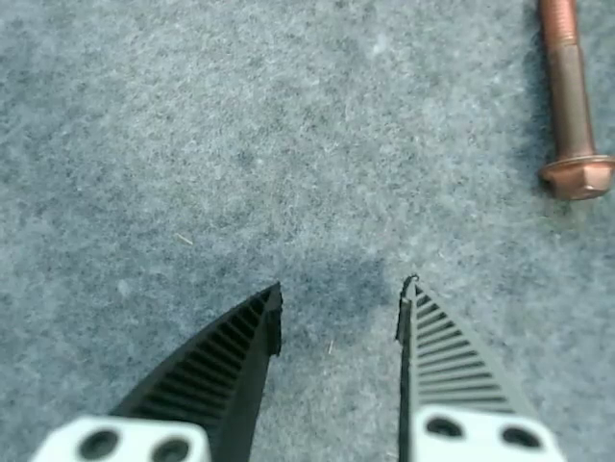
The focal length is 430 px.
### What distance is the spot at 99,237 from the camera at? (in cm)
About 14.1 cm from the camera.

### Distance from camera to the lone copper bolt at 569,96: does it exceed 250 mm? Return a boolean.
False

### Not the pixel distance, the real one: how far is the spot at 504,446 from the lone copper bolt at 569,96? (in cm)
Around 10.5 cm, point to point.

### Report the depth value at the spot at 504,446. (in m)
That's 0.070 m.

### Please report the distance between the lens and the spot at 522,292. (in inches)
Its depth is about 5.2 in.

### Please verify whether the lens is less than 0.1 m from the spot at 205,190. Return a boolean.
False

